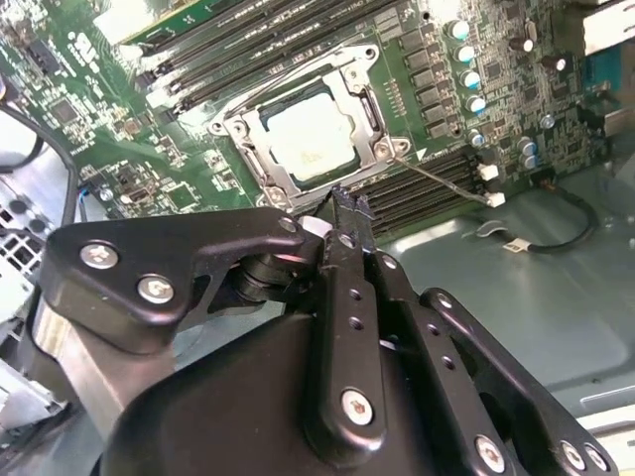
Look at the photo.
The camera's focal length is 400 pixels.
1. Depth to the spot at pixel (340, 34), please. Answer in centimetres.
Around 20.0 centimeters
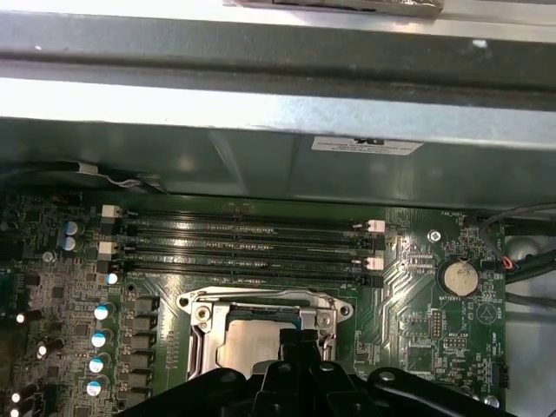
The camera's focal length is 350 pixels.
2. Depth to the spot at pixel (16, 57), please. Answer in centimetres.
Around 5.8 centimeters
